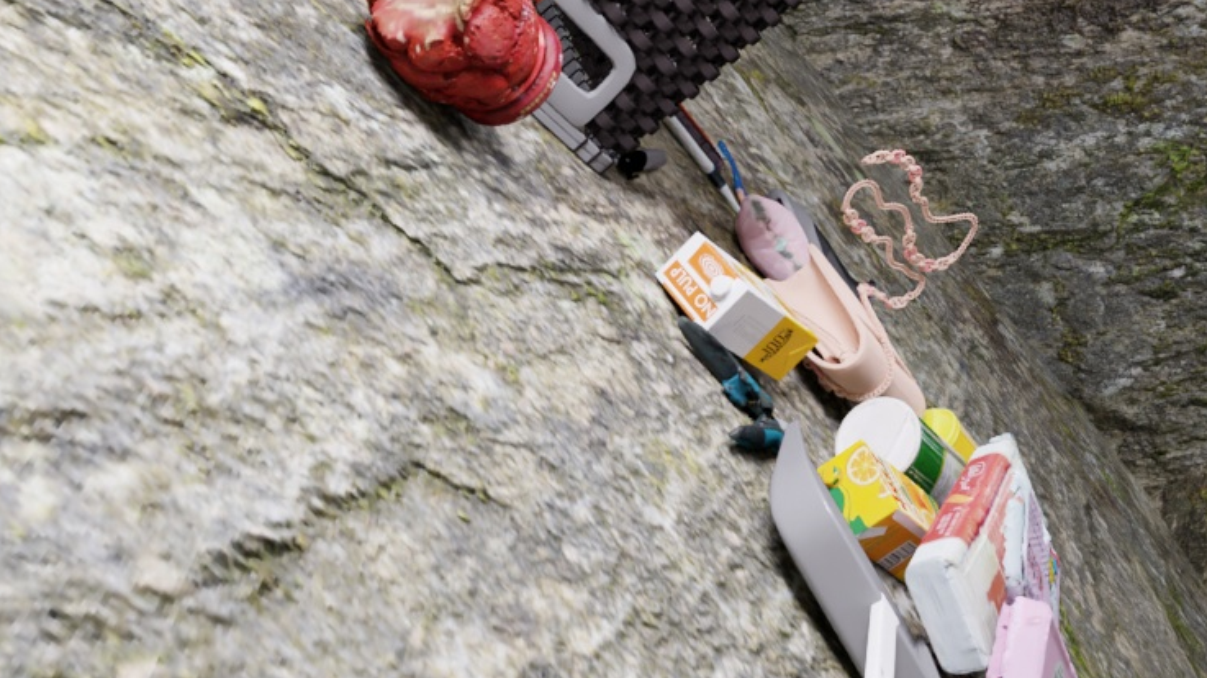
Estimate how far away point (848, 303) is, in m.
1.127
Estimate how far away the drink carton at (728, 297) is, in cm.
100.3
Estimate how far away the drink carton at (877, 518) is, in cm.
101.7
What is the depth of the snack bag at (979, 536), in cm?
101.2
